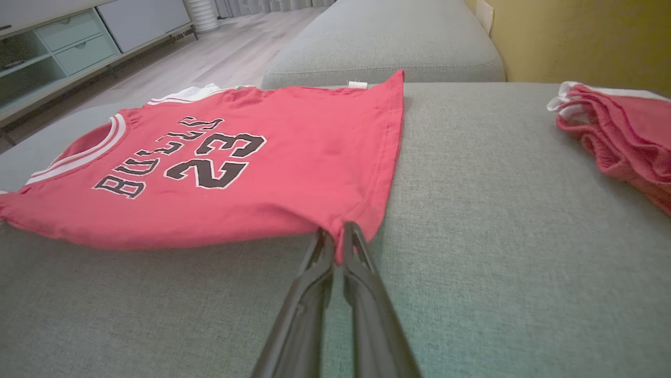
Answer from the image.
how far the garment at [251, 157] from pixel [447, 129]
(Unit: m)
0.20 m
what depth is the garment at [251, 157] at
(Unit: m)
0.25 m
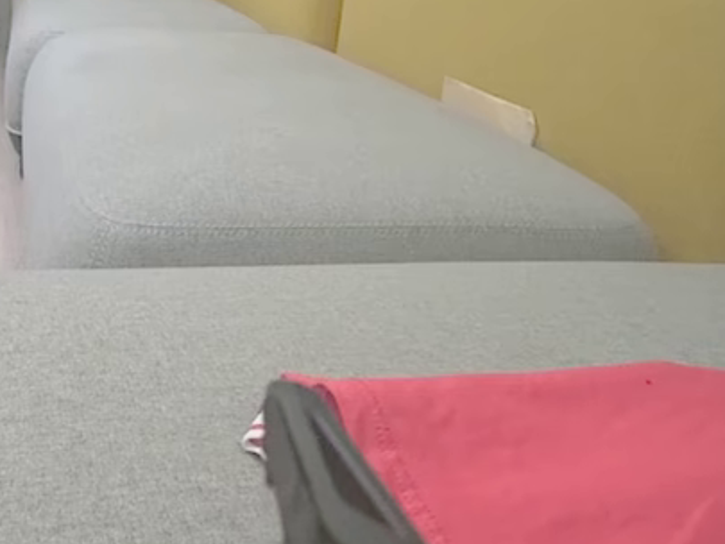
how far pixel [117, 2] from pixel [228, 192]
(Unit: m)
1.47 m
what depth is pixel [228, 192] at
(Unit: m)
0.77 m
